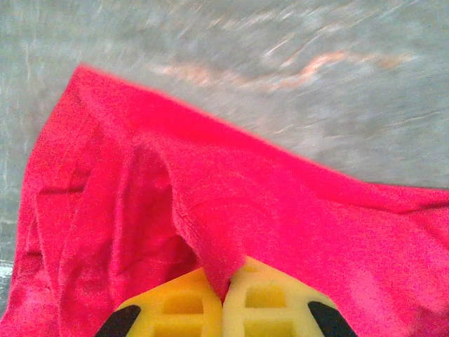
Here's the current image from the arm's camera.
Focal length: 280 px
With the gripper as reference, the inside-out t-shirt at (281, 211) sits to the right.
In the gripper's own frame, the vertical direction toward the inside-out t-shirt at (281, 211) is down.
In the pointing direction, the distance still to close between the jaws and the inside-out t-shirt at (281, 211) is 0.08m.
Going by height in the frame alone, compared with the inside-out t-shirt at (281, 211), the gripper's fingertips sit lower.
